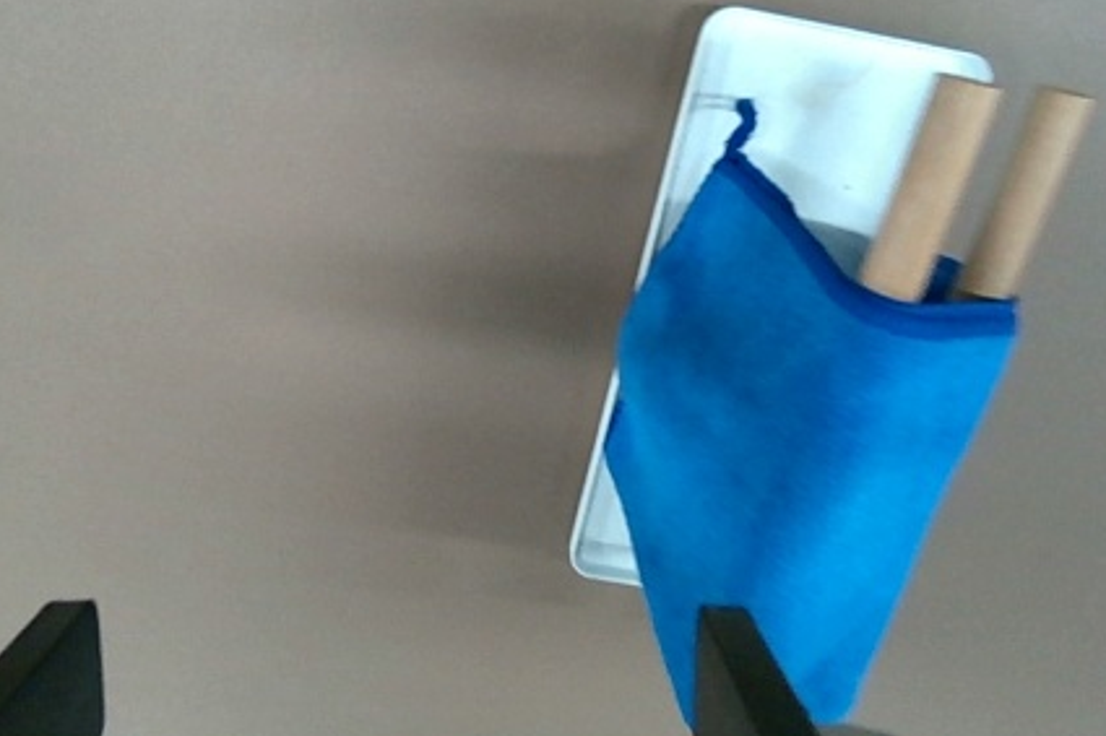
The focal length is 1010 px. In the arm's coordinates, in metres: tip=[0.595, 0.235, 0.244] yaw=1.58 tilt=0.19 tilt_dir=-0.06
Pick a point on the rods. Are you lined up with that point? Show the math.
Rods: pixel (932, 185)
Where the gripper would land: (442, 269)
Gap right in the image ≈ 0.145 m
Gap up in the image ≈ 0.050 m
Image right, in the arm's axes = (cos(yaw), sin(yaw)) = (cos(1.58), sin(1.58)) = (-0.009, 1.000)
Image up, in the arm's axes = (-sin(yaw), cos(yaw)) = (-1.000, -0.009)
Move = gap right · image right + gap up · image up = 0.145 · (-0.009, 1.000) + 0.050 · (-1.000, -0.009) = (-0.051, 0.145) m
New position = tip + move = (0.595, 0.235) + (-0.051, 0.145) = (0.544, 0.380) m
Distance to move = √((-0.051)² + 0.145²) = 0.154 m
Lined up (within 0.02 m)? 0.154 ≥ 0.02, so no
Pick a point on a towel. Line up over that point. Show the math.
Towel: pixel (792, 446)
Where the gripper would land: (442, 269)
Gap right in the image ≈ 0.105 m
Gap up in the image ≈ -0.023 m
Image right, in the arm's axes = (cos(yaw), sin(yaw)) = (cos(1.58), sin(1.58)) = (-0.009, 1.000)
Image up, in the arm's axes = (-sin(yaw), cos(yaw)) = (-1.000, -0.009)
Move = gap right · image right + gap up · image up = 0.105 · (-0.009, 1.000) + (-0.023) · (-1.000, -0.009) = (0.022, 0.105) m
New position = tip + move = (0.595, 0.235) + (0.022, 0.105) = (0.617, 0.340) m
Distance to move = √(0.022² + 0.105²) = 0.107 m
Lined up before moving (within 0.02 m)? 0.107 ≥ 0.02, so no
